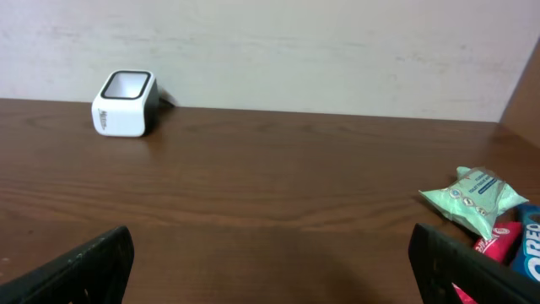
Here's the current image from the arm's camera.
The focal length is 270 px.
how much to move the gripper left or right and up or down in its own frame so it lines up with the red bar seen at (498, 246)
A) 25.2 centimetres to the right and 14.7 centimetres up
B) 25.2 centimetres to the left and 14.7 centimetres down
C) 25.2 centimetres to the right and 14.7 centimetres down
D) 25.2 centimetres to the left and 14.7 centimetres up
C

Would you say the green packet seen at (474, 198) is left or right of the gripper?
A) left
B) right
B

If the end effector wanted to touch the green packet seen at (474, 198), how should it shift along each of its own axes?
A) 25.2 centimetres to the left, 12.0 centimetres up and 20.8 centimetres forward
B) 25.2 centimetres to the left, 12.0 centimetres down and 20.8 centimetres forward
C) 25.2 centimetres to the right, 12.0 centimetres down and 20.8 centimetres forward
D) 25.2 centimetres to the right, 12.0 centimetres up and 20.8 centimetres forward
C

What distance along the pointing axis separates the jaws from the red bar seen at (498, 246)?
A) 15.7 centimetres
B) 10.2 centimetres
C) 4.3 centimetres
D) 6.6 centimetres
A

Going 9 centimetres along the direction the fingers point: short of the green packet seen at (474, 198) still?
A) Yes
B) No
A

